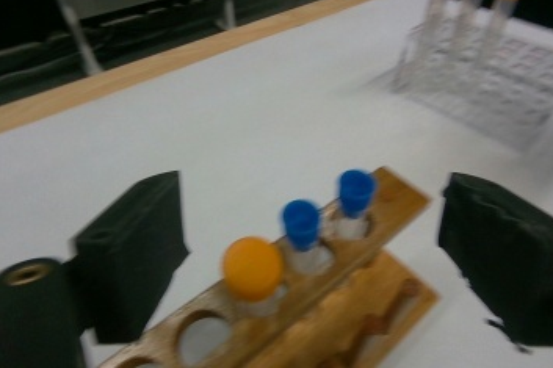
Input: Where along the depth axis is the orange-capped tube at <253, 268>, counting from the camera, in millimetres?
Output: around 114 millimetres
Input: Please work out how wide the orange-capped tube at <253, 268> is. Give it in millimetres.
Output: around 20 millimetres
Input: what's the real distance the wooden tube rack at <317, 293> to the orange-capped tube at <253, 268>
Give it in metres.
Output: around 0.050 metres
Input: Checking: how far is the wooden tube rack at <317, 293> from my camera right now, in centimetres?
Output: around 15.1 centimetres
